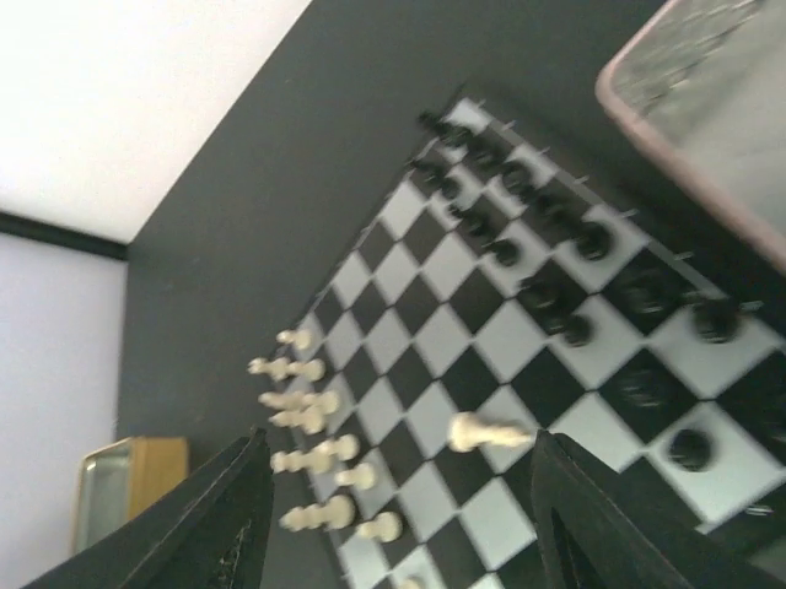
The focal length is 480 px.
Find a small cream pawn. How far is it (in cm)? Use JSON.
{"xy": [468, 432], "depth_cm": 23.7}
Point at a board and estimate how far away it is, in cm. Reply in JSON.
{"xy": [426, 331], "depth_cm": 29.0}
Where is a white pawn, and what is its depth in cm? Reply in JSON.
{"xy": [386, 527], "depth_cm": 27.5}
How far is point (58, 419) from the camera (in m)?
0.719
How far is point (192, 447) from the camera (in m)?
0.515
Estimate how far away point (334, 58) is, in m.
0.471
